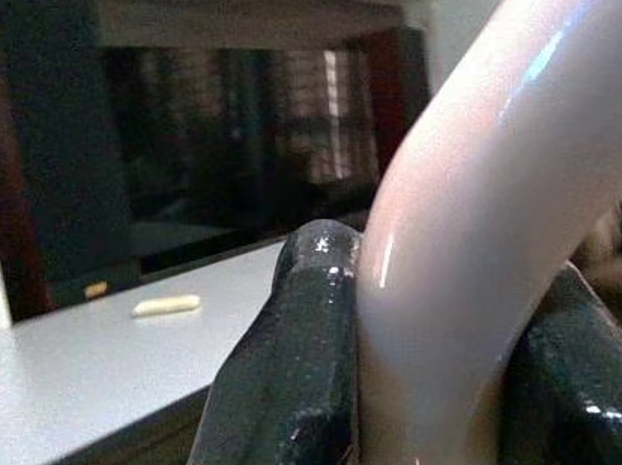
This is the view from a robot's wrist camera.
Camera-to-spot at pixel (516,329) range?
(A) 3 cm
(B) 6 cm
(B) 6 cm
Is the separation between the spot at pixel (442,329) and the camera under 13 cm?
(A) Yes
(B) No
(A) Yes
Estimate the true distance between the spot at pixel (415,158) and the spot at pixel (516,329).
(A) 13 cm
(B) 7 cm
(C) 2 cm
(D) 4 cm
(C) 2 cm
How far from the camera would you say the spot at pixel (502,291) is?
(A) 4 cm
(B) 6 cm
(B) 6 cm
